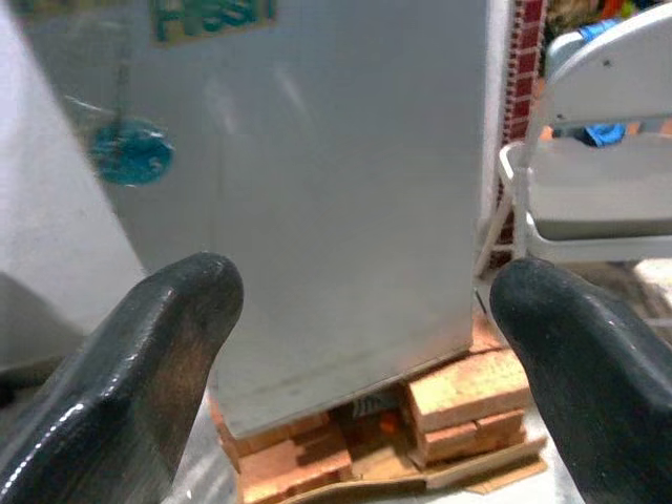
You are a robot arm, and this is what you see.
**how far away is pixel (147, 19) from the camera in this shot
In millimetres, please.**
370

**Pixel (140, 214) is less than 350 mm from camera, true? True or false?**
False

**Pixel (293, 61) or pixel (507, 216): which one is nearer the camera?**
pixel (293, 61)

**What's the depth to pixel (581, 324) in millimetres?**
73

